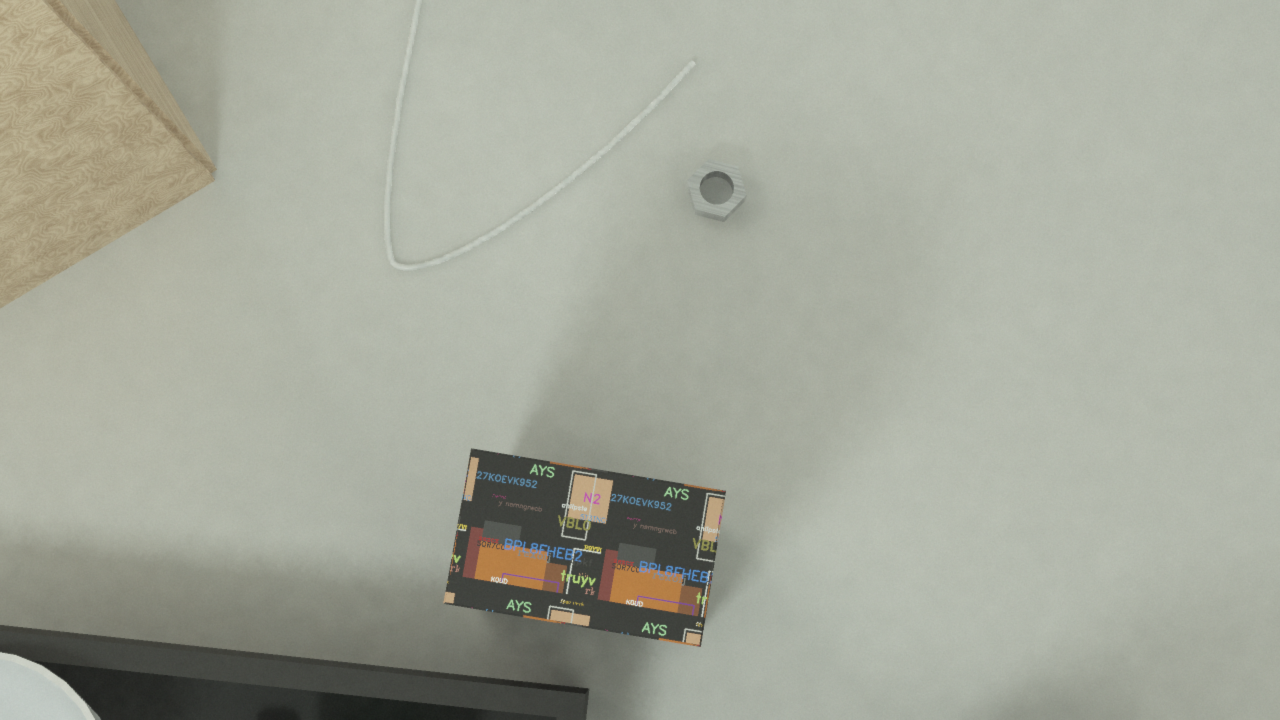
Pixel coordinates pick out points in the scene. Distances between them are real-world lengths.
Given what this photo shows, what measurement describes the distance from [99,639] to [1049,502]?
44.9 centimetres

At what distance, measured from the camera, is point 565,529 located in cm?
80.4

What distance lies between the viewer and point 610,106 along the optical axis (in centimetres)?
100.7

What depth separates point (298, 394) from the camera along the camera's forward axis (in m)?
0.99

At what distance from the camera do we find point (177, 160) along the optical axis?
94.4cm

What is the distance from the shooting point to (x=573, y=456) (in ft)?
3.23

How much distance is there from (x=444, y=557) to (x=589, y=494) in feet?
0.63

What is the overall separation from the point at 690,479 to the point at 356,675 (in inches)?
7.48

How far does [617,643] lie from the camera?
0.97 meters

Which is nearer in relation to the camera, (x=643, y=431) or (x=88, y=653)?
(x=88, y=653)

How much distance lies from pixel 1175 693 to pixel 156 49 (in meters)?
0.58

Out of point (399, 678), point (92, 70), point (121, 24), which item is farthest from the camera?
point (121, 24)

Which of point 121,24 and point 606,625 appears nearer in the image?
point 606,625

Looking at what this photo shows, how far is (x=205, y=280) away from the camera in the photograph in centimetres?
99.6

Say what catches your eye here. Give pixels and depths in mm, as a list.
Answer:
- nut [719, 172]: 991 mm

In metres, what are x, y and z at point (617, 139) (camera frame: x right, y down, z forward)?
(-0.011, -0.108, 1.002)

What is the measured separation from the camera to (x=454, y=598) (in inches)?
31.51

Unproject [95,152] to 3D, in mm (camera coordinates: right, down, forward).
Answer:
(-233, -89, 875)
